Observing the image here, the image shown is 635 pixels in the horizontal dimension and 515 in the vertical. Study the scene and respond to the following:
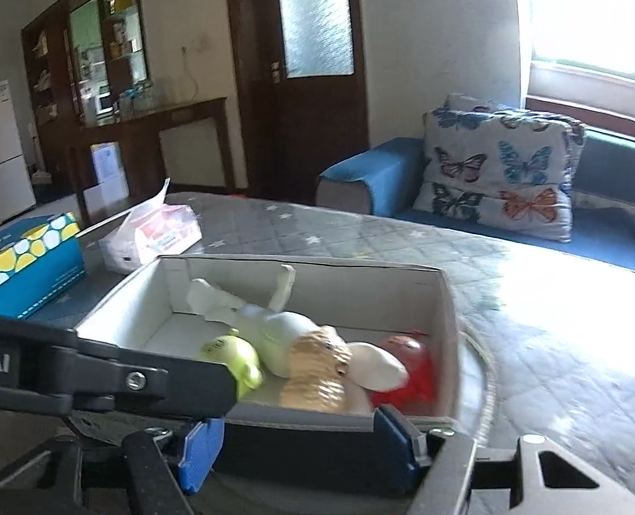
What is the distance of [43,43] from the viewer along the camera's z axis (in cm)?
328.9

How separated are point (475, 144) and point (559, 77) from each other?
43.14 inches

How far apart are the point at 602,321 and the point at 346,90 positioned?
2.164 metres

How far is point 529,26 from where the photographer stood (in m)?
2.055

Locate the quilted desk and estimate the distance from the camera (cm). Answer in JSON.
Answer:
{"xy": [580, 371], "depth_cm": 31.5}

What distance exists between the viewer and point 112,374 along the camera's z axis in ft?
0.313

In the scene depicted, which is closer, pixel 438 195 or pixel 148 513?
pixel 148 513

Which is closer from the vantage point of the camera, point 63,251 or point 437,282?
point 437,282

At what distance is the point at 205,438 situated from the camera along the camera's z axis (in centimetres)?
10.8

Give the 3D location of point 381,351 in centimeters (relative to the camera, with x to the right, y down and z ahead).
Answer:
(4.5, 6.5, 28.3)

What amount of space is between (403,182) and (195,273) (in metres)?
1.277

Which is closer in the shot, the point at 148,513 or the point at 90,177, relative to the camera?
the point at 148,513

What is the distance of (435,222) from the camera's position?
1.458 m

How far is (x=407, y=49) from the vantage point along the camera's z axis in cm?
185.7

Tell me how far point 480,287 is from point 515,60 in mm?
1682

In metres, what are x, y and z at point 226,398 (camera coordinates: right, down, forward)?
(-0.030, 0.046, 0.129)

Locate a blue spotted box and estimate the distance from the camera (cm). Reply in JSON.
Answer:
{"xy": [10, 267], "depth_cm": 41.4}

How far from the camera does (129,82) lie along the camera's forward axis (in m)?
2.993

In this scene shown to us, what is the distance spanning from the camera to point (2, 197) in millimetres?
3244
